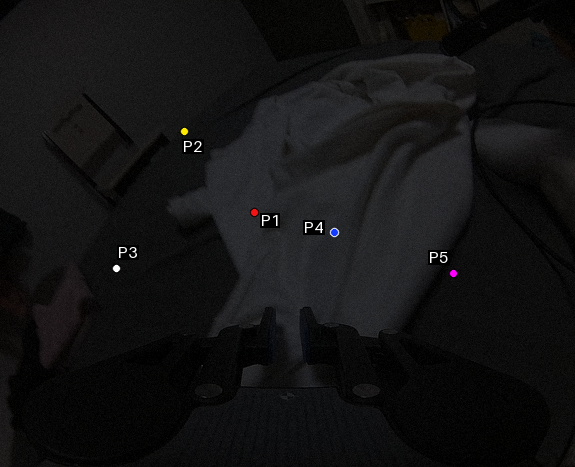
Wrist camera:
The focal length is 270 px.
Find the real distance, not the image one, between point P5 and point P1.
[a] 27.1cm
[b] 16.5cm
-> b
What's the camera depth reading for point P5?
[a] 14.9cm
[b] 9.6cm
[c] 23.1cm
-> a
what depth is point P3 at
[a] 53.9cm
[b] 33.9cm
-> b
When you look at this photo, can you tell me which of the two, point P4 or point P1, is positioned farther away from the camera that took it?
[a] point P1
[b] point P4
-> a
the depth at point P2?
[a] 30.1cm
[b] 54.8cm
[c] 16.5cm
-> b
